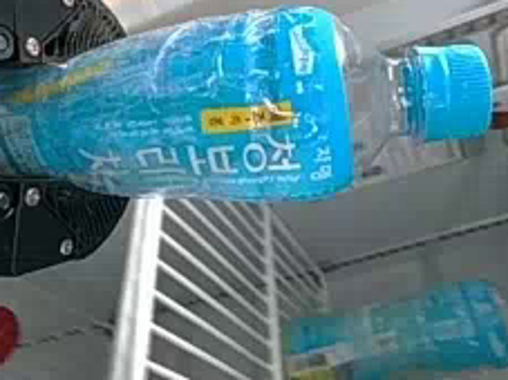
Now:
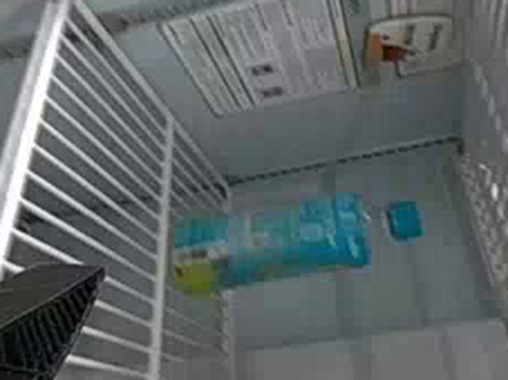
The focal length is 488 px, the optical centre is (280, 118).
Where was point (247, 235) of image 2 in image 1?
[369, 336]
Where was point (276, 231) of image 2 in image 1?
[403, 330]
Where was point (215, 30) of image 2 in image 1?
hidden
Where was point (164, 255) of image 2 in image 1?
[278, 363]
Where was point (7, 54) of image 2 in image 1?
hidden
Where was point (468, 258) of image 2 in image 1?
out of view
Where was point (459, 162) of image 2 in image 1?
out of view
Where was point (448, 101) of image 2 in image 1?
out of view
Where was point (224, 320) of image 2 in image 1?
out of view
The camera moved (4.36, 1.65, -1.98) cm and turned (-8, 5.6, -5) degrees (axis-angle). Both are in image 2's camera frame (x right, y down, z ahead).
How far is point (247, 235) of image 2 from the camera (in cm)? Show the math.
Match in image 1: (369, 336)
Lens distortion: small
With the camera's turn undone = (369, 336) rotated by (8, -5.6, 5) degrees = (302, 261)
Parallax in x = 302 - 247 = 55 px
Pixels from centre = 302 - 280 = 22 px
Depth = (focal length * move right - pixels from centre * move ahead) / parallax = (488 * 4.36 - 22 * (-1.98)) / 55 = (2127.68 - (-43.56)) / 55 = 2171.24 / 55 = 39.5 cm
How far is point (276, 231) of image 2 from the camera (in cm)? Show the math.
Match in image 1: (403, 330)
Lens distortion: small
With the camera's turn undone = (403, 330) rotated by (8, -5.6, 5) degrees = (334, 257)
Parallax in x = 334 - 276 = 58 px
Pixels from centre = 334 - 280 = 54 px
Depth = (focal length * move right - pixels from centre * move ahead) / parallax = (488 * 4.36 - 54 * (-1.98)) / 58 = (2127.68 - (-106.92)) / 58 = 2234.6 / 58 = 38.5 cm
